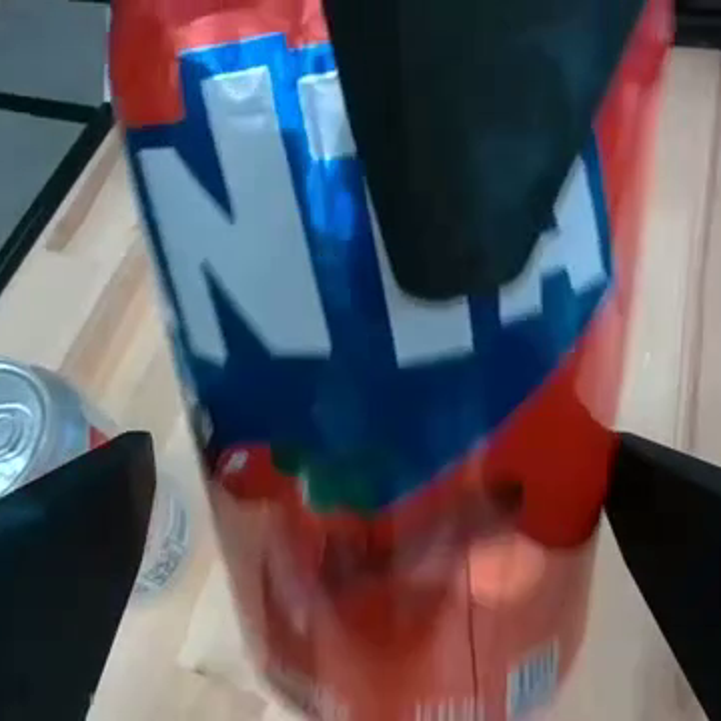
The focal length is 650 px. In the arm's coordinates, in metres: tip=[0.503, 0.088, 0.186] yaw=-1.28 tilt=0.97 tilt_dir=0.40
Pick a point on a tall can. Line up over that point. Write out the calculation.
Tall can: at (403, 417)
Going straight down, the gripper lands at: (392, 465)
Gap right in the picture ~ 0.004 m
Gap up in the picture ~ -0.016 m (as if seen from straight overhead; perspective puts the point's pixel above the landing spot)
Picture right, in the arm's axes = (cos(yaw), sin(yaw)) = (cos(-1.28), sin(-1.28)) = (0.287, -0.958)
Picture up, in the arm's axes = (-sin(yaw), cos(yaw)) = (0.958, 0.287)
Move = gap right * picture right + gap up * picture up = 0.004 * (0.287, -0.958) + (-0.016) * (0.958, 0.287) = (-0.014, -0.008) m
Goal = tip + move = (0.503, 0.088) + (-0.014, -0.008) = (0.489, 0.080) m
Length of the move = sqrt((-0.014)**2 + (-0.008)**2) = 0.016 m
Lined up before moving (within 0.02 m)? 0.016 < 0.02, so yes
